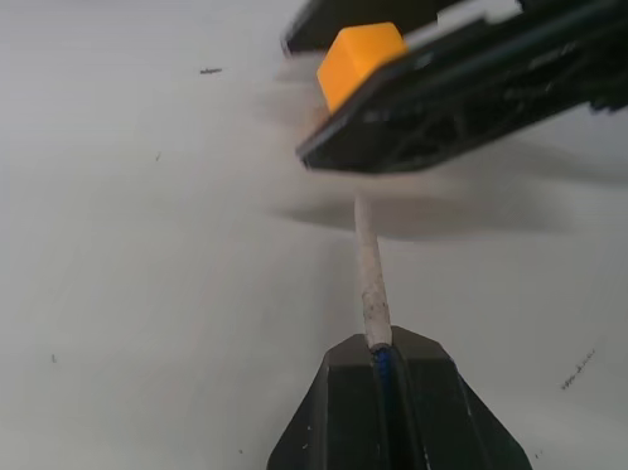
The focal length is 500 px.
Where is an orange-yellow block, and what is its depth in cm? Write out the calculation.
Position in the image: (362, 49)
Edges: (320, 84), (392, 25)
Apparent size = √((392 - 320)² + (84 - 25)²) = 93 px
Physical size ≈ 2.5 cm
Distance from the camera = focal length · physical size / apparent size = 500 · 2.5 / 93 = 13.4 cm
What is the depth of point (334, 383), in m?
0.071
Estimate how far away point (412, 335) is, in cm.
8.9
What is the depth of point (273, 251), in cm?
13.9
